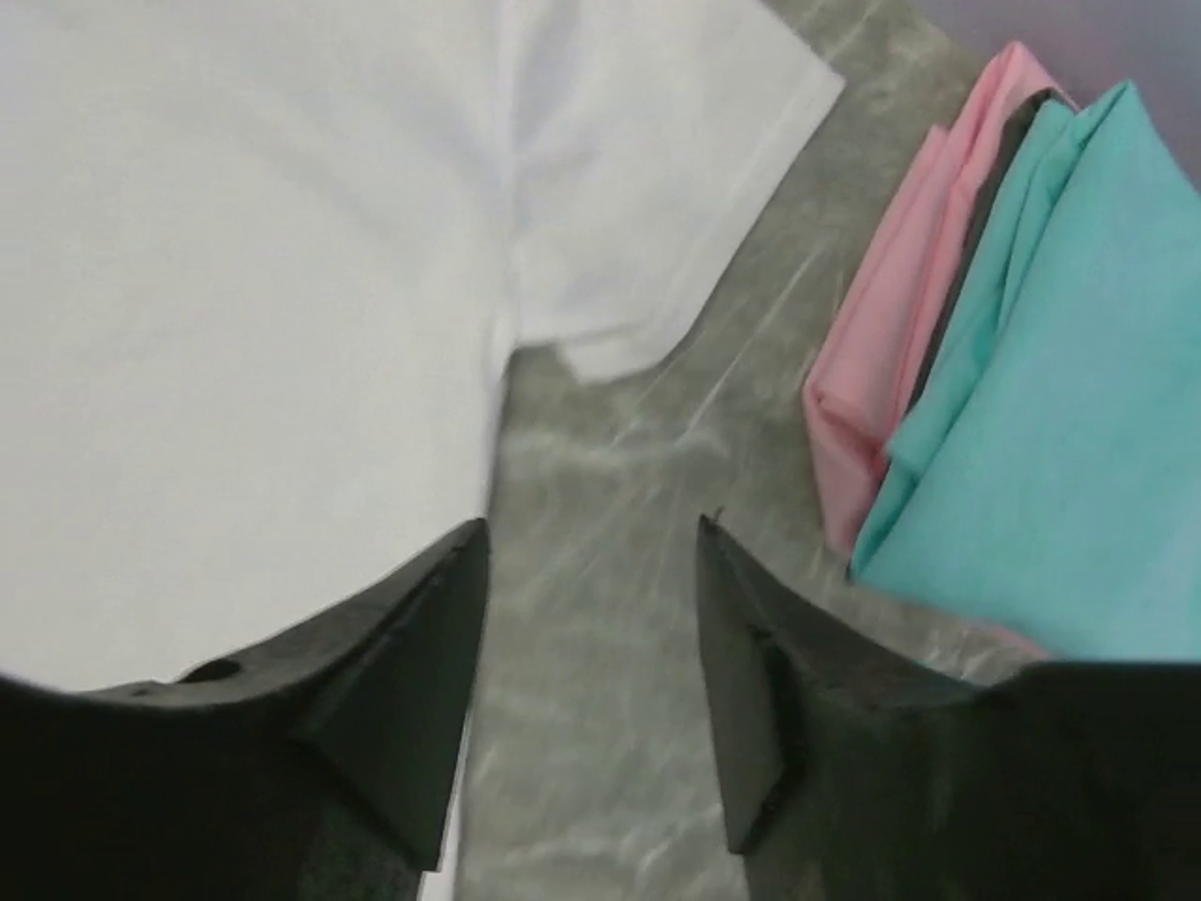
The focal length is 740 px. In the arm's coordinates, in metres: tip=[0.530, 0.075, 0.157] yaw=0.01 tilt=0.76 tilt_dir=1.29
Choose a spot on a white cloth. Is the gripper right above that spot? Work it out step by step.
White cloth: pixel (297, 216)
Where the gripper would land: (507, 439)
Error right in the picture ≈ -0.071 m
Error up in the picture ≈ 0.081 m
Picture right, in the arm's axes = (cos(yaw), sin(yaw)) = (cos(0.01), sin(0.01)) = (1.000, 0.010)
Picture up, in the arm's axes = (-sin(yaw), cos(yaw)) = (-0.010, 1.000)
Move = error right × picture right + error up × picture up = -0.071 × (1.000, 0.010) + 0.081 × (-0.010, 1.000) = (-0.072, 0.080) m
New position = tip + move = (0.530, 0.075) + (-0.072, 0.080) = (0.458, 0.155) m
Length of the move = √((-0.072)² + 0.080²) = 0.108 m
Lined up (within 0.02 m)? 0.108 ≥ 0.02, so no
